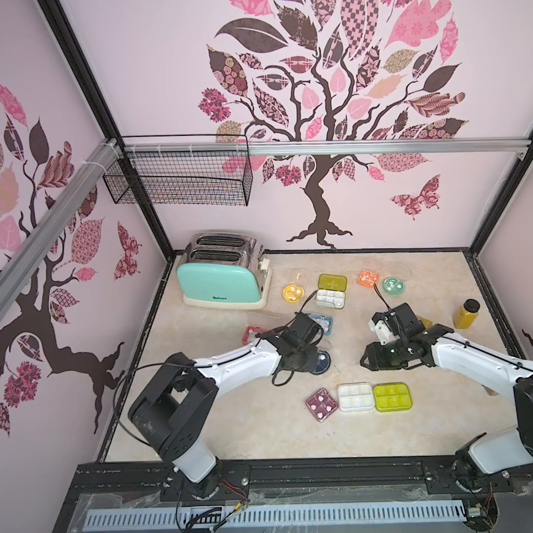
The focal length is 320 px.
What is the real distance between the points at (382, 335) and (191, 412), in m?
0.52
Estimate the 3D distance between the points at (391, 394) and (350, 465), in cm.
20.5
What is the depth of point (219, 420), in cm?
85.1
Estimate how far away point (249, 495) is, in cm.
73.0
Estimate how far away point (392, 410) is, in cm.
85.1
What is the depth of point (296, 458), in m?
0.79
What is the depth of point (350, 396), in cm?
87.0
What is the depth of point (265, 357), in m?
0.59
